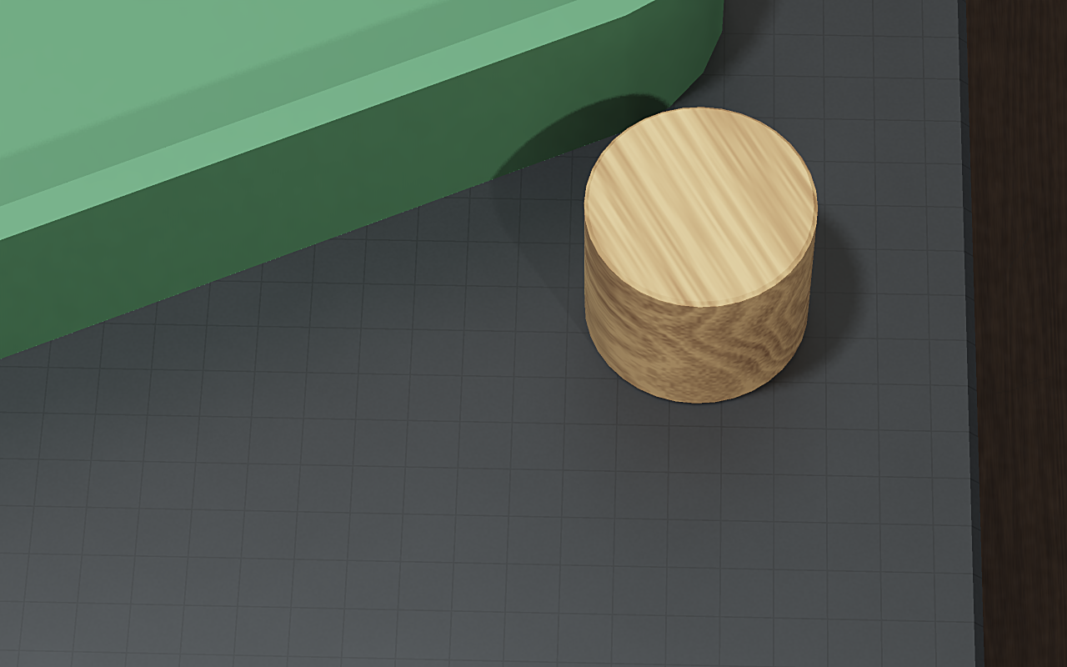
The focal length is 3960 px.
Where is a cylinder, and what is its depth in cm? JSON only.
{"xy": [698, 253], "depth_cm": 77.3}
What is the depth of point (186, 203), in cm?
79.0
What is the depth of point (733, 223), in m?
0.78
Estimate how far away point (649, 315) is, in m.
0.78
